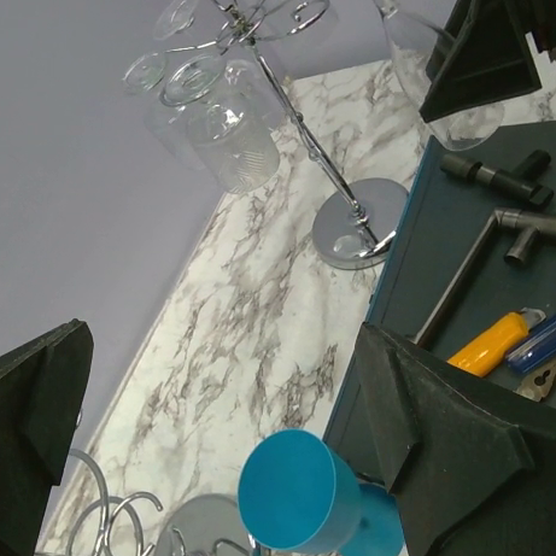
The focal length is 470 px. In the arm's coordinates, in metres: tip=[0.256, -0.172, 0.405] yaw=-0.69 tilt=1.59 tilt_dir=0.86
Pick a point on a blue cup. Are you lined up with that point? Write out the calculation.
Blue cup: pixel (303, 502)
Spot straight below the gripper: (480, 555)
Error right in the image: about -0.114 m
Error up in the image: about 0.036 m
Image right, in the arm's axes = (cos(yaw), sin(yaw)) = (cos(-0.69), sin(-0.69)) = (0.771, -0.637)
Image up, in the arm's axes = (-sin(yaw), cos(yaw)) = (0.637, 0.771)
Move = error right * image right + error up * image up = -0.114 * (0.771, -0.637) + 0.036 * (0.637, 0.771) = (-0.065, 0.100) m
Target = tip + move = (0.256, -0.172) + (-0.065, 0.100) = (0.191, -0.072) m
Length of the move = sqrt((-0.065)^2 + 0.100^2) = 0.119 m
Lined up (within 0.02 m)? 0.119 >= 0.02, so no
